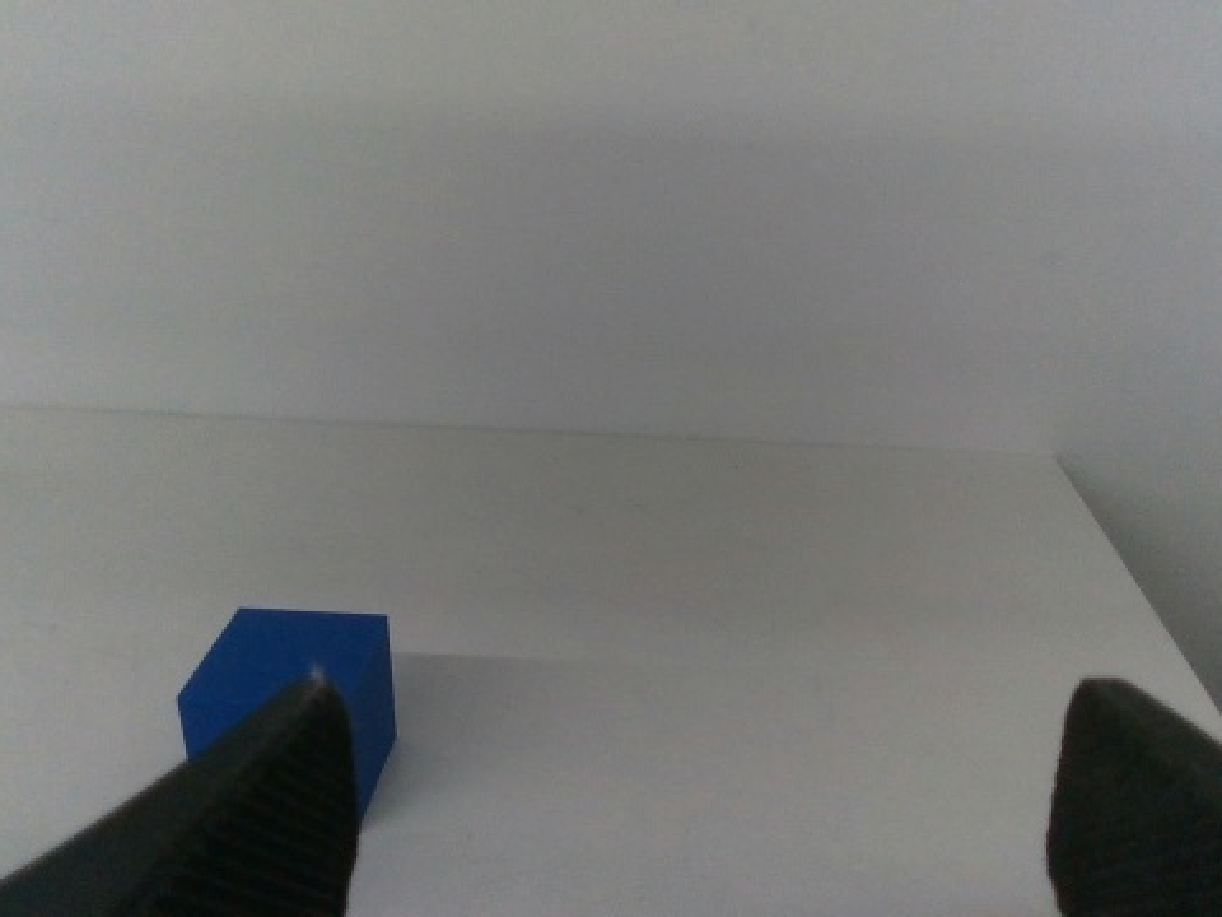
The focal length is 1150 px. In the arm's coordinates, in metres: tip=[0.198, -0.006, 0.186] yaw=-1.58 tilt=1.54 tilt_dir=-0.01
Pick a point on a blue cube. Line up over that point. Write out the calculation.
Blue cube: pixel (283, 650)
Spot straight below the gripper: below the picture
Error right in the picture ~ -0.118 m
Error up in the picture ~ 0.223 m
Picture right, in the arm's axes = (cos(yaw), sin(yaw)) = (cos(-1.58), sin(-1.58)) = (-0.009, -1.000)
Picture up, in the arm's axes = (-sin(yaw), cos(yaw)) = (1.000, -0.009)
Move = error right * picture right + error up * picture up = -0.118 * (-0.009, -1.000) + 0.223 * (1.000, -0.009) = (0.224, 0.116) m
New position = tip + move = (0.198, -0.006) + (0.224, 0.116) = (0.422, 0.110) m
Distance to move = sqrt(0.224**2 + 0.116**2) = 0.252 m
Lined up to begin with (within 0.02 m)? 0.252 >= 0.02, so no
